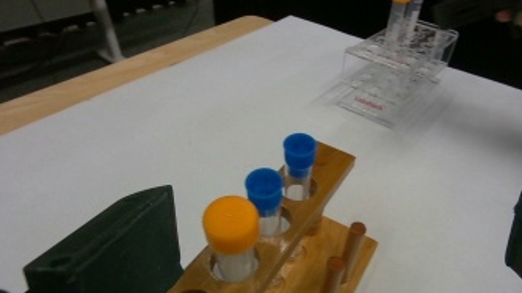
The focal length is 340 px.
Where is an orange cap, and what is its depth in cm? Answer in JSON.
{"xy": [231, 220], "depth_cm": 12.6}
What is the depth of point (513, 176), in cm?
35.7
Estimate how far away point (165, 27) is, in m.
2.048
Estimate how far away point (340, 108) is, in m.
0.423
